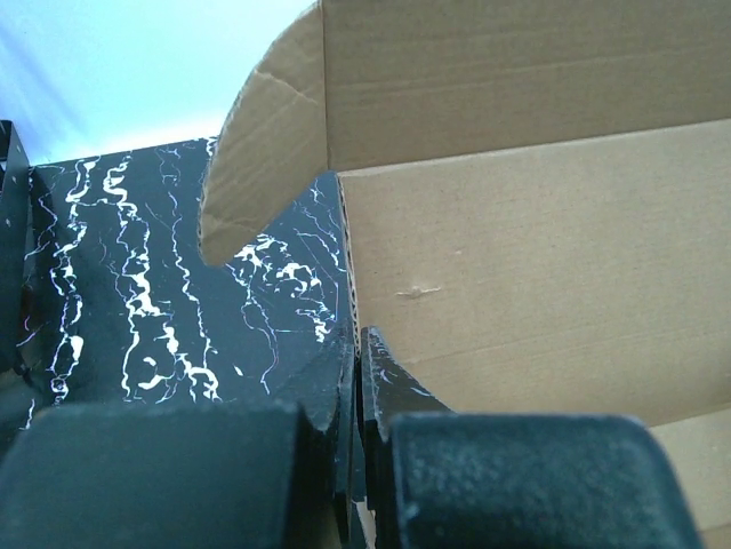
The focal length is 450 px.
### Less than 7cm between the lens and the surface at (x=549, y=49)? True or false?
False.

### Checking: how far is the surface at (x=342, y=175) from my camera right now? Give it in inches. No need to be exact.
Approximately 6in.

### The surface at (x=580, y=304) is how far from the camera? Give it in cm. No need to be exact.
Approximately 20cm.

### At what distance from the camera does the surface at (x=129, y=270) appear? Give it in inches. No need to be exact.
Approximately 16in.

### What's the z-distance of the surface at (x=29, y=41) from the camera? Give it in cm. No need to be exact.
Approximately 50cm.

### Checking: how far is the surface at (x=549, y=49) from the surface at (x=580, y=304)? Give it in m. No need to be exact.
Approximately 0.12m.

